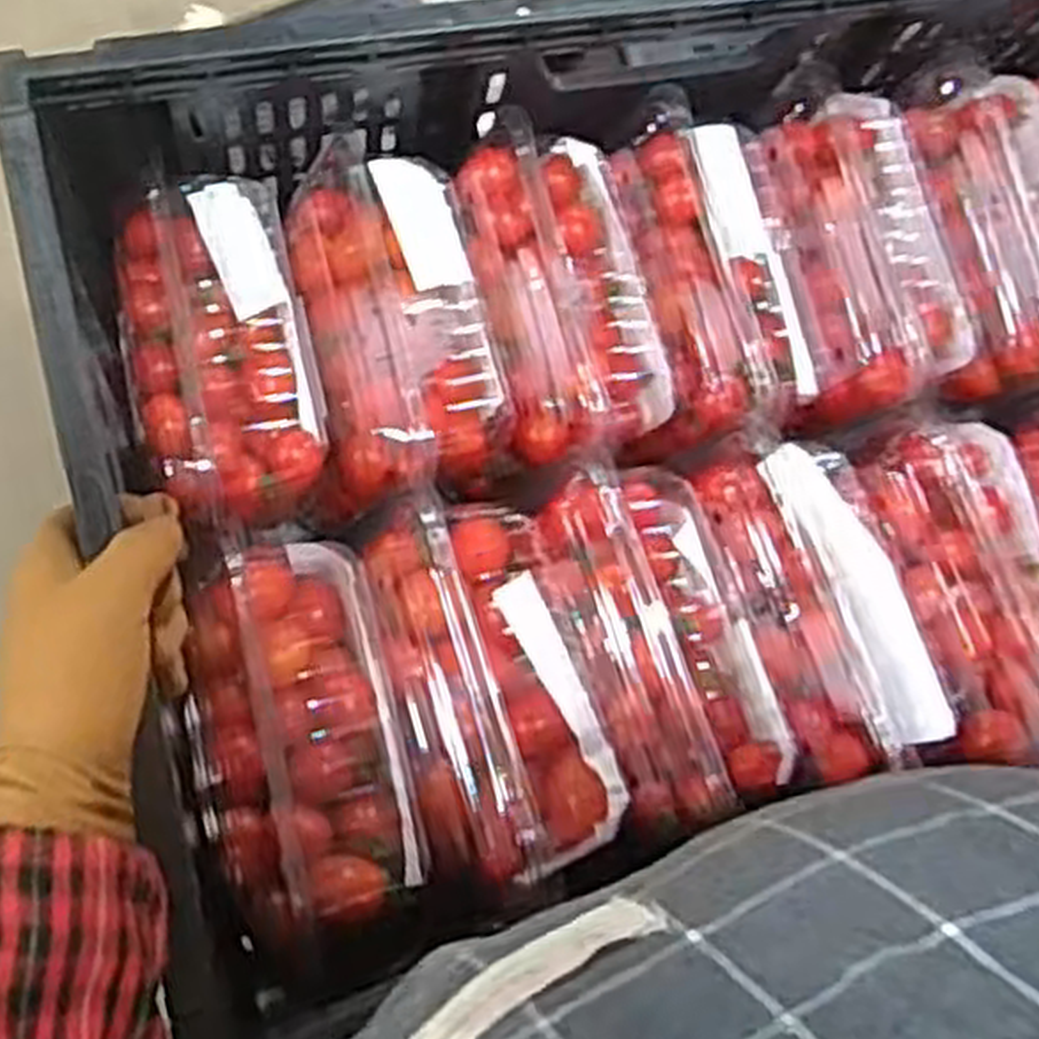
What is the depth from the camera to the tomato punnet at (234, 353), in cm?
53.8
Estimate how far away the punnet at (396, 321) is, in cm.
55.6
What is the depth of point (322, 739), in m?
0.454
